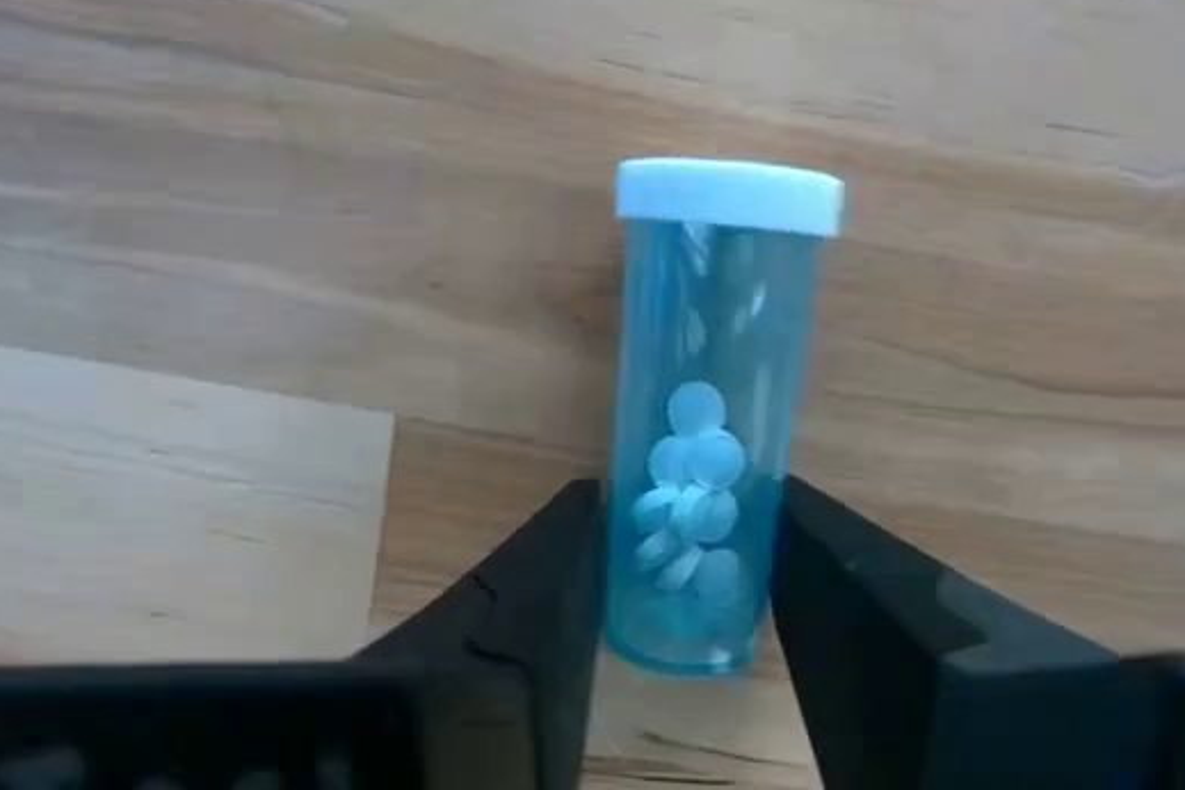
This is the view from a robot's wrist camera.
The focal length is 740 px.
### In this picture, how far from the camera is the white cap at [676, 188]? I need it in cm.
8.2 cm

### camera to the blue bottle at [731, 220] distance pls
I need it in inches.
3.2 in

